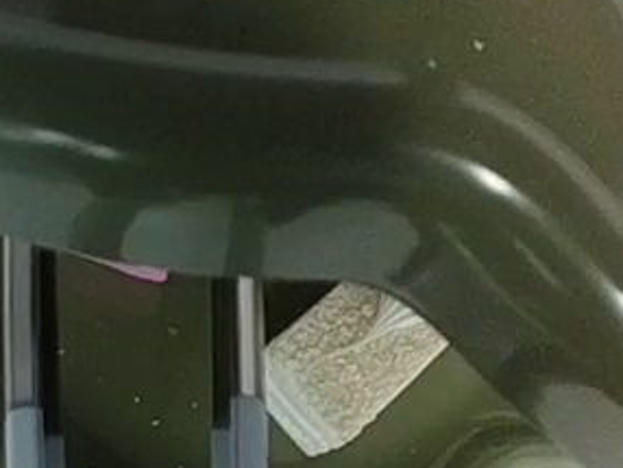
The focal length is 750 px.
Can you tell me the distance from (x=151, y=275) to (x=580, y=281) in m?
0.145

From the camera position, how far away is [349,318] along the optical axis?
16.0cm

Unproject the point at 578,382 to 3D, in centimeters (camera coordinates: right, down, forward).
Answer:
(2.0, 1.0, 5.2)

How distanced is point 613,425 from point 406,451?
0.138 m

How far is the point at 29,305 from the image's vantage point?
7.7 cm

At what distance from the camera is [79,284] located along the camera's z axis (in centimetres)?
17.8

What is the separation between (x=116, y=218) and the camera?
4.9cm

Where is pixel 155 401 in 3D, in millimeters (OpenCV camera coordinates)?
(-37, 41, 175)

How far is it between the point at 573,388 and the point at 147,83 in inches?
1.46

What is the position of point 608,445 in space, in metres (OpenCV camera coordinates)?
(0.024, 0.016, 0.055)

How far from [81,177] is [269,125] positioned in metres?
0.012

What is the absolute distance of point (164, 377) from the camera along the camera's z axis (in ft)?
0.583

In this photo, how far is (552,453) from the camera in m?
0.191

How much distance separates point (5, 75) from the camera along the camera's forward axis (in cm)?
4.4

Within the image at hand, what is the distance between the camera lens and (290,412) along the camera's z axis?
0.168 metres

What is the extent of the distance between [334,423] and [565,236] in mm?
112

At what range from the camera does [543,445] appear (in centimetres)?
19.0

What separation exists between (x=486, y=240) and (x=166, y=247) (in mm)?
22
